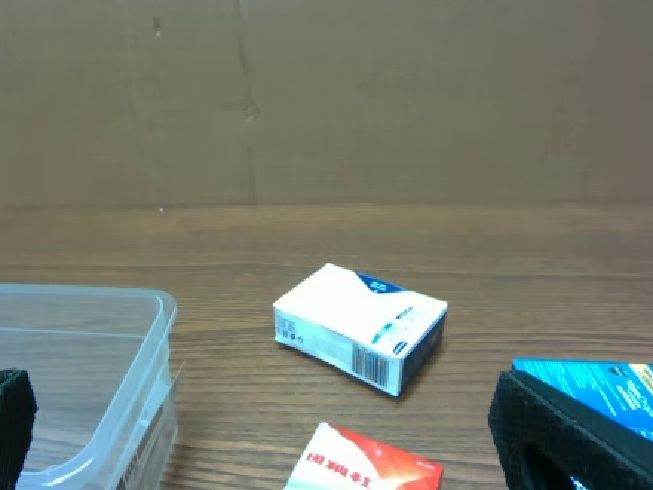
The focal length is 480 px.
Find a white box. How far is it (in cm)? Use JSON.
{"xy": [364, 324], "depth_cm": 34.3}
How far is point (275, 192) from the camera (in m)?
0.639
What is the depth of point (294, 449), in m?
0.300
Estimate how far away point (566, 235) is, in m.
0.514
